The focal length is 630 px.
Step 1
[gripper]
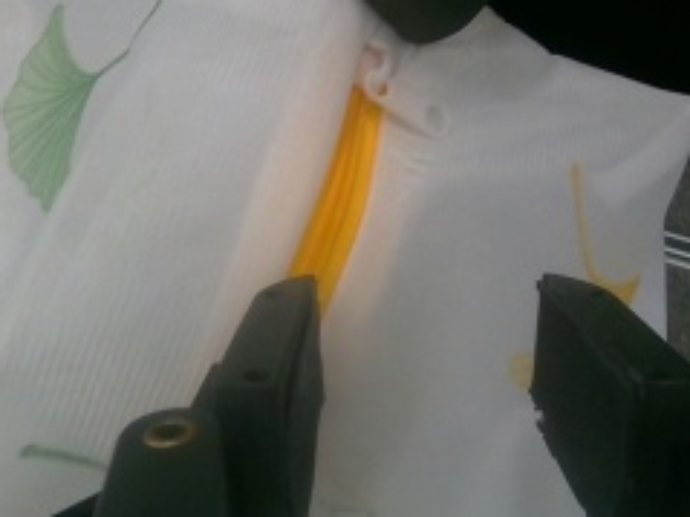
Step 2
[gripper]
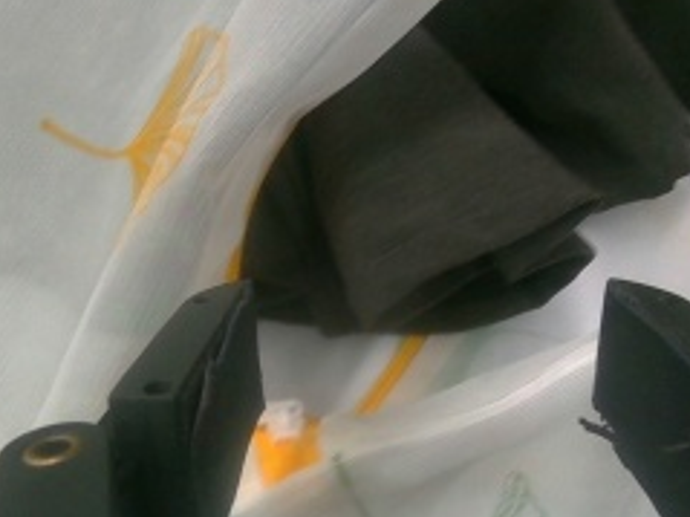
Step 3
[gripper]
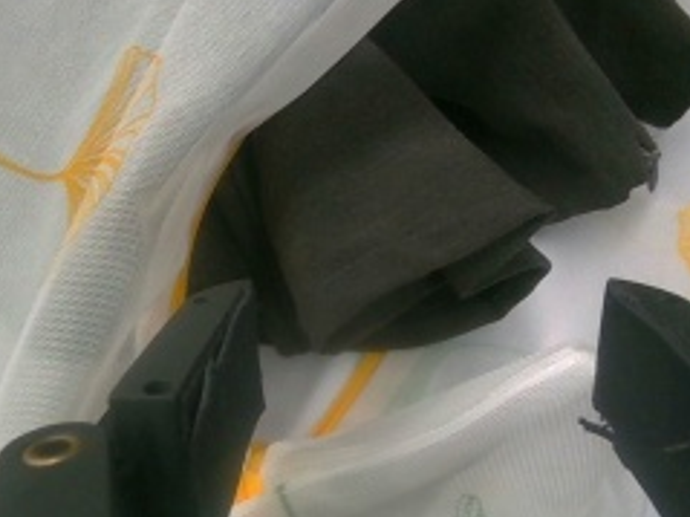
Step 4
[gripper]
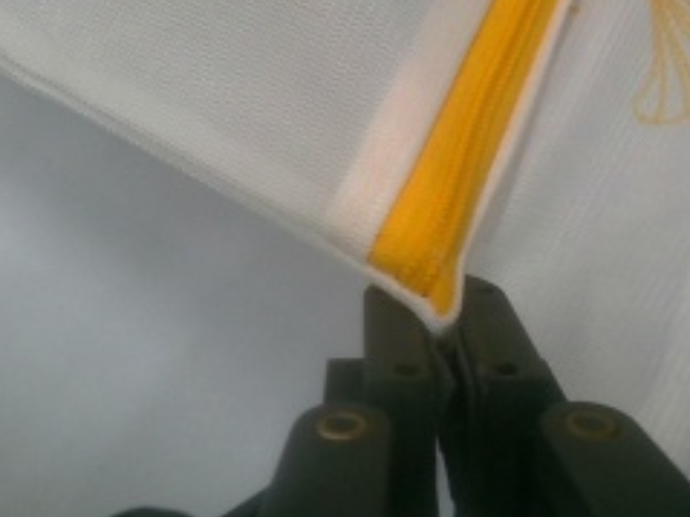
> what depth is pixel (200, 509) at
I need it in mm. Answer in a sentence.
The depth is 132 millimeters.
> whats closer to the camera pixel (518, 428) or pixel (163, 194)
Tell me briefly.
Looks like pixel (518, 428).
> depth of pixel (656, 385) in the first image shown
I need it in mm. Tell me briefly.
Looks like 66 millimeters.
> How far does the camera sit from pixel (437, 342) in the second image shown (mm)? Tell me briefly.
Close to 205 millimeters.
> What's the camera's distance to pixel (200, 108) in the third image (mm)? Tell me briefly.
About 131 millimeters.
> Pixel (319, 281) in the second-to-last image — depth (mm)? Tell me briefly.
Close to 169 millimeters.
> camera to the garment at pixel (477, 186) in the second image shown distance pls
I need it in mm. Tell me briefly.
171 millimeters.
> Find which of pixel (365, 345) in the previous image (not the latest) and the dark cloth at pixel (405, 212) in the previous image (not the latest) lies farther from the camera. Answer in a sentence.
That would be pixel (365, 345) in the previous image (not the latest).
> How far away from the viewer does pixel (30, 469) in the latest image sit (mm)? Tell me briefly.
Somewhere near 134 millimeters.
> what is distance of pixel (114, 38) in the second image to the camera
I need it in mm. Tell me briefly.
166 millimeters or so.
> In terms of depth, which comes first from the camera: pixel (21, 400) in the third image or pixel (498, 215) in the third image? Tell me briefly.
Should be pixel (21, 400) in the third image.
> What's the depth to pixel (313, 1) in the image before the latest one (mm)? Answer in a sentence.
It's about 125 millimeters away.
